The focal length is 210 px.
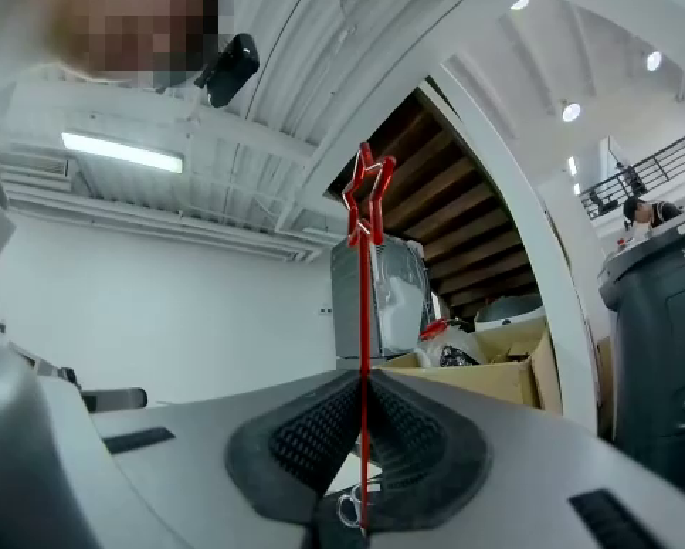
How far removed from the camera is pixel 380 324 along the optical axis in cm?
116.7

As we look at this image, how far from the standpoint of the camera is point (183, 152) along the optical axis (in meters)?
1.63

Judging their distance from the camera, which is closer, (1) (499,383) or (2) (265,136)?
(1) (499,383)

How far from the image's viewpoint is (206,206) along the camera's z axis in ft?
7.98

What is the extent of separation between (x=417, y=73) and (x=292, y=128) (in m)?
1.09

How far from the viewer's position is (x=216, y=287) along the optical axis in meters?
2.56

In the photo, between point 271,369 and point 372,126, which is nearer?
point 372,126

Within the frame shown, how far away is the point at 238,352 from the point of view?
2446 mm

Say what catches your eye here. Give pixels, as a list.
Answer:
- star stick (365,277)

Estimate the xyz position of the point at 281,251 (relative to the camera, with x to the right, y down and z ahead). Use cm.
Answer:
(-87.6, -32.0, 303.3)

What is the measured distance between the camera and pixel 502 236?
5.503 feet

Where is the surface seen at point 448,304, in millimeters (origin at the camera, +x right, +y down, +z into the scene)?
(1407, 410, 2626)

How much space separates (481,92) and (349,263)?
2871mm

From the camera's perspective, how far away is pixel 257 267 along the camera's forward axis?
2.94 meters

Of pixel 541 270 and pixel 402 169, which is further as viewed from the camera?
pixel 402 169

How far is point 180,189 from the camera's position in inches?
83.02

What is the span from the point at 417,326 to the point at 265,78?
1981 mm

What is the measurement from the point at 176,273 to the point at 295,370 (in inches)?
76.50
